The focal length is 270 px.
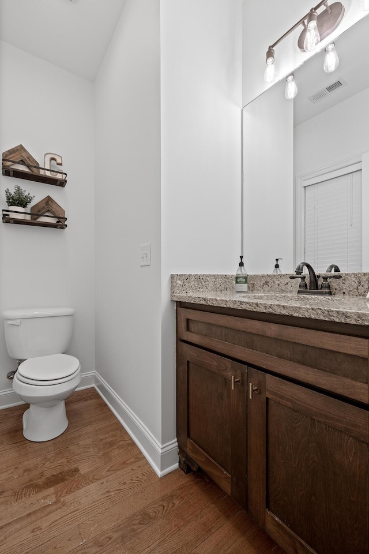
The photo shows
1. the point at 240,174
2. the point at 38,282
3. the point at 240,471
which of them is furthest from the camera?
the point at 38,282

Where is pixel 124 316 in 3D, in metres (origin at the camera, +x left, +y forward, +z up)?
(0.38, 1.70, -0.25)

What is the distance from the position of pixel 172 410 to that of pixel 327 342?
909 millimetres

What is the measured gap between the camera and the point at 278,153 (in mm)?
1482

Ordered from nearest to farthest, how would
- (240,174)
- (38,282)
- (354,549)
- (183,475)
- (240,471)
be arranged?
(354,549), (240,471), (183,475), (240,174), (38,282)

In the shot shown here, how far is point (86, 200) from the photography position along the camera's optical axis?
227 centimetres

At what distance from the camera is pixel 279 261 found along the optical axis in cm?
145

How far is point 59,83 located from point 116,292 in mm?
1760

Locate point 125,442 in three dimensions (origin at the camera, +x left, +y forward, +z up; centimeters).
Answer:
(33, 151, -94)

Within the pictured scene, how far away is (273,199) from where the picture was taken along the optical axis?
4.96 ft

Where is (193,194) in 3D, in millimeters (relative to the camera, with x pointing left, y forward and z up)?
(-47, 1402, 433)

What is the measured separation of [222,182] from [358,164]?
2.21ft

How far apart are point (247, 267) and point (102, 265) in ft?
3.71

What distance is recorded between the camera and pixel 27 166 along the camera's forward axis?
6.18ft

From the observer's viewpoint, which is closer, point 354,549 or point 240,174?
point 354,549

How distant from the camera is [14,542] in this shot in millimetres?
945

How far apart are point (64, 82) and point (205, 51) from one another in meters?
1.33

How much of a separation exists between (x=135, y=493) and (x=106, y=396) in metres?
0.93

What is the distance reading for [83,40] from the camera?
190 cm

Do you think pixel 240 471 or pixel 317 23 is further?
pixel 317 23

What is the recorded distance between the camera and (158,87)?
127cm

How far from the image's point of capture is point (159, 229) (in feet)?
4.16
